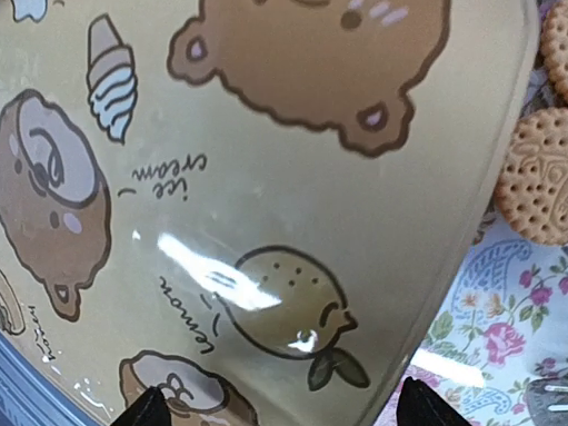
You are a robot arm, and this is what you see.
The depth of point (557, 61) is 98 mm.
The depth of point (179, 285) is 99 mm.
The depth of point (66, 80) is 101 mm.
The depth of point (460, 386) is 138 mm.
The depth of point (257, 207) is 87 mm.
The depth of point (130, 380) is 116 mm.
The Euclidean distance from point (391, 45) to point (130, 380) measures 128 mm.
